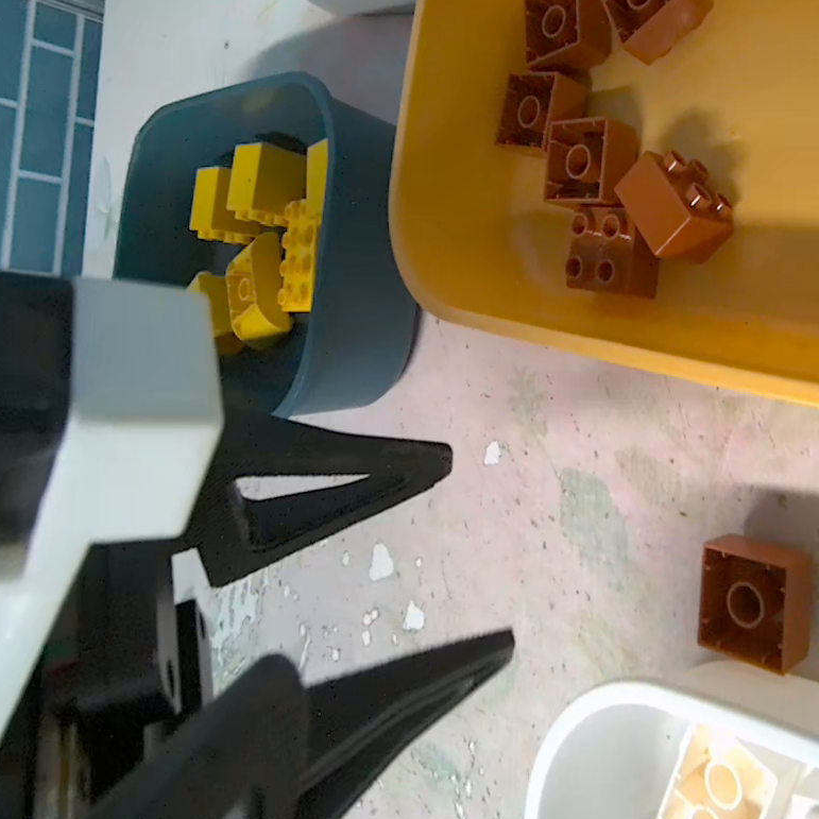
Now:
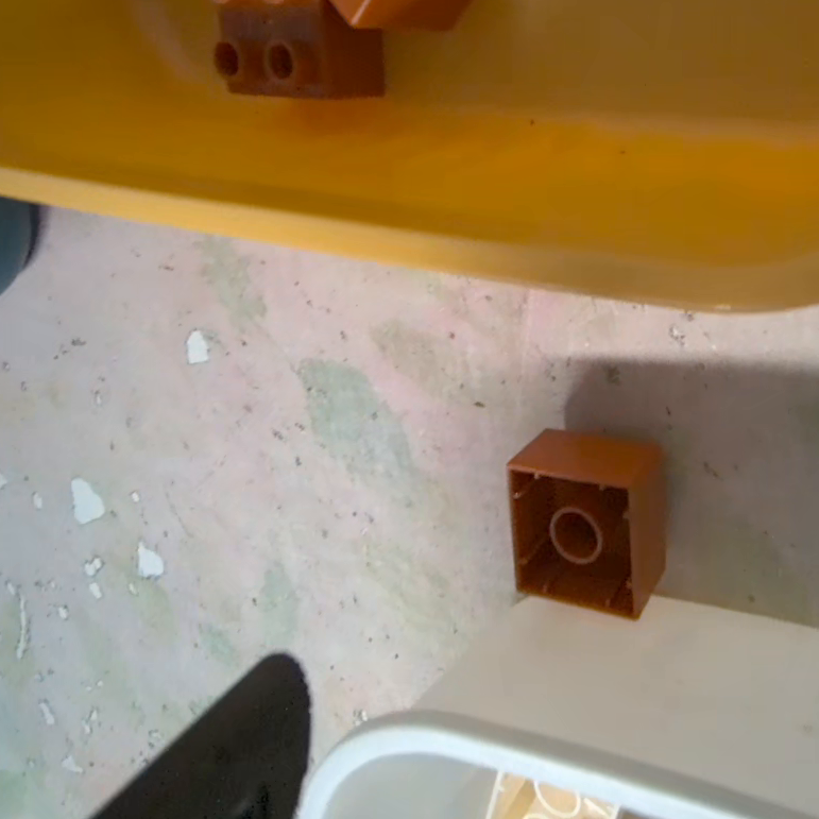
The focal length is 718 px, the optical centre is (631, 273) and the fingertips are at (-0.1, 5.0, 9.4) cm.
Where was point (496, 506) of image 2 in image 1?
[685, 593]
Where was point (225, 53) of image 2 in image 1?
[573, 263]
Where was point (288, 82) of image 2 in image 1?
[606, 282]
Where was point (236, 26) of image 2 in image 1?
[581, 250]
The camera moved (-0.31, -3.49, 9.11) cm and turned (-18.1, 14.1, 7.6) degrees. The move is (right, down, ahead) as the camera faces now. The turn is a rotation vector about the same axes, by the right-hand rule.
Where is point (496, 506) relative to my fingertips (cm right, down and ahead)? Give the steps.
In image 1: (685, 593)
Lens distortion: small, but non-square pixels can throw off triangulation
Estimated depth ≈ 19.9 cm
Right of the camera ≈ -3.8 cm
Down from the camera ≈ 6.0 cm
From the fingertips = (right, down, depth) - fingertips = (-3.8, 6.0, 19.9) - (-0.1, 5.0, 9.4) = (-3.7, 1.0, 10.5) cm
Between the fingers? no
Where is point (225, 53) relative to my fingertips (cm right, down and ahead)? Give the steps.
In image 1: (573, 263)
Lens distortion: small
Corrected for the turn = (573, 263) rotated by (18.1, -14.1, -7.6) degrees = (361, 41)
Shift in x = 361 - 225 = 136 px
Pixels from centre = 361 - 631 = -270 px
Depth = (focal length · move right - pixels from centre · move ahead) / shift = (718 · (-0.31) - (-270) · 9.11) / 136 = (-222.58 - (-2459.7)) / 136 = 2237.12 / 136 = 16.4 cm
Right of the camera ≈ -9.3 cm
Down from the camera ≈ -4.8 cm
From the fingertips = (right, down, depth) - fingertips = (-9.3, -4.8, 16.4) - (-0.1, 5.0, 9.4) = (-9.2, -9.8, 7.0) cm
Between the fingers? no
